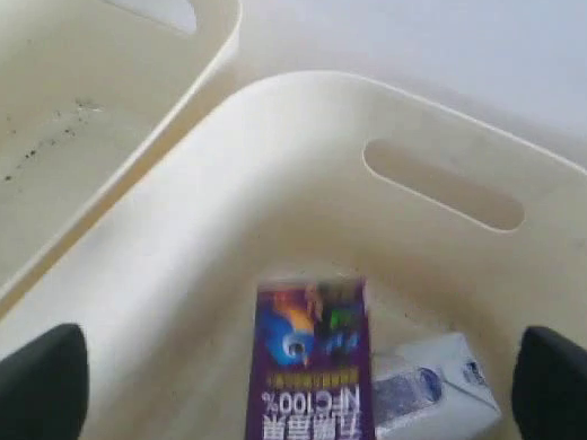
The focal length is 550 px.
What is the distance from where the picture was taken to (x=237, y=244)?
278 millimetres

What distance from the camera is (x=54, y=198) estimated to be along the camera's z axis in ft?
1.183

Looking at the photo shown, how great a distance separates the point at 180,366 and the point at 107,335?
7.5 centimetres

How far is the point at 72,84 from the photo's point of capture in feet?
1.248

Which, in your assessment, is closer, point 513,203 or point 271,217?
point 513,203

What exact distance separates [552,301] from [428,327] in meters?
0.090

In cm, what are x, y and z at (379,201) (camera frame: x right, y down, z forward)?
(4.2, -0.9, 26.8)

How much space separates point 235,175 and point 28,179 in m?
0.193

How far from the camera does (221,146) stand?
0.221 metres

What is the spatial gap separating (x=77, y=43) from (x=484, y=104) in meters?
0.261

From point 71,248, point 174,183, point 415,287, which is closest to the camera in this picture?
point 71,248

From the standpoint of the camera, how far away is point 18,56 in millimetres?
357

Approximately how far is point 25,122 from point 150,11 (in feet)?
0.400

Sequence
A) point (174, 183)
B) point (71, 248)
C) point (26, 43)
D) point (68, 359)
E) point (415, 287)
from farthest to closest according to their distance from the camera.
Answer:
point (26, 43) → point (415, 287) → point (174, 183) → point (71, 248) → point (68, 359)

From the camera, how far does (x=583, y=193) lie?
0.200 m

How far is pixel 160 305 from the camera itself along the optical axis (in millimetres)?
249

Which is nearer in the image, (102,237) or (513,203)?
(102,237)

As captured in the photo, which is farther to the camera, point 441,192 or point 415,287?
point 415,287

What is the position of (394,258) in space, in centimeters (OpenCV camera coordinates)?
(5.3, 2.0, 28.8)

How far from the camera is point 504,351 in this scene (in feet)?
0.859

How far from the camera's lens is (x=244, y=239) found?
0.923 ft

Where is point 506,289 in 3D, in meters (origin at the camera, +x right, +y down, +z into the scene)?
(0.096, 0.031, 0.249)

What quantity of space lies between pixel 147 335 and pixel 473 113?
189 millimetres
